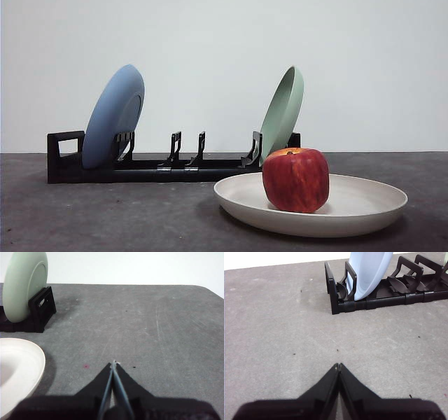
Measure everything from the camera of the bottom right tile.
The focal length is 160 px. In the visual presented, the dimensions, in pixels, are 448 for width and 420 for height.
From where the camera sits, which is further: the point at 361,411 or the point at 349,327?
the point at 349,327

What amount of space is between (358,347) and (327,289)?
0.805 feet

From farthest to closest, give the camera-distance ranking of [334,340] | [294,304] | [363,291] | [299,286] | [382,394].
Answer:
[299,286] → [294,304] → [363,291] → [334,340] → [382,394]

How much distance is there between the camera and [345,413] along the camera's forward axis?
95 millimetres

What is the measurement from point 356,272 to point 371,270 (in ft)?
0.243

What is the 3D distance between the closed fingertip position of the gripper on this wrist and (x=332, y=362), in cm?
12.7

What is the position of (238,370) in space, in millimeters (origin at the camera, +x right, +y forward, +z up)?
(-156, 247, -53)

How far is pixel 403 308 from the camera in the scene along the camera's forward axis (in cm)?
35.5

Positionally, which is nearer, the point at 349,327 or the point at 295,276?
the point at 349,327

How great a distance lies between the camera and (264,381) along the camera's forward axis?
0.753ft

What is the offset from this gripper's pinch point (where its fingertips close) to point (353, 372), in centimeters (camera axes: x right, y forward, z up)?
(2.0, 10.9, -2.4)

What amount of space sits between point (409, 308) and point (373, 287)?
0.341ft

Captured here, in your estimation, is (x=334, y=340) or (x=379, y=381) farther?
(x=334, y=340)

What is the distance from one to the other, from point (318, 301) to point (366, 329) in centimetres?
15.9

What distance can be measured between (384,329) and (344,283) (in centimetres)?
18.8

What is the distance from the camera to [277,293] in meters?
0.450

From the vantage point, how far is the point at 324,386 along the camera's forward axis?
90 mm

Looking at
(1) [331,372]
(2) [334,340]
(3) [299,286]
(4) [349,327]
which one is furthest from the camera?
(3) [299,286]

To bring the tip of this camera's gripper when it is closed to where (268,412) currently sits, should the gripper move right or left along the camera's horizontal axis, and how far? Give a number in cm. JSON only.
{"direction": "left", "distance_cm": 2.4}

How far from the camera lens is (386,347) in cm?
26.8

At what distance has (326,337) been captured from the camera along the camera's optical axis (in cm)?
29.4

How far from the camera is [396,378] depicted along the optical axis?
0.724 ft

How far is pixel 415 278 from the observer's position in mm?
357

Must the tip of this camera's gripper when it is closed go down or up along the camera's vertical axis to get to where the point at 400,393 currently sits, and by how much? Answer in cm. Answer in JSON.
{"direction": "down", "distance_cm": 4.4}

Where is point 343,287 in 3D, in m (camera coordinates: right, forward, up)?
(0.012, 0.397, 0.122)

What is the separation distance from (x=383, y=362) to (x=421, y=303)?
0.679ft

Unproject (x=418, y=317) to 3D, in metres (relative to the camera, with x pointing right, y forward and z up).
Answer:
(0.163, 0.326, 0.038)
